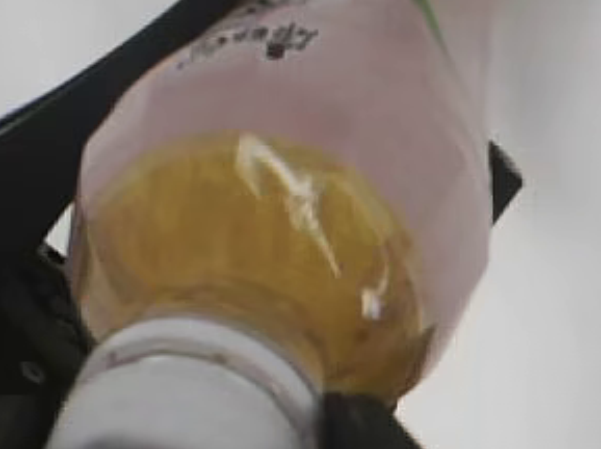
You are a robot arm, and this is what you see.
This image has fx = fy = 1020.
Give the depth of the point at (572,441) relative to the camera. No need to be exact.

35 centimeters.

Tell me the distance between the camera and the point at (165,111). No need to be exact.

17 centimeters.

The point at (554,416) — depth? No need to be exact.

35 centimeters.

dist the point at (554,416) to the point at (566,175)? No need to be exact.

9 centimeters.

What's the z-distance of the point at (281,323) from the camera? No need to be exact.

13 centimeters.

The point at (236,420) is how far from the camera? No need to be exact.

11 centimeters.

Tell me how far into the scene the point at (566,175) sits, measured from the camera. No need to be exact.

31 centimeters.

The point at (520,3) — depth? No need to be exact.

30 centimeters.

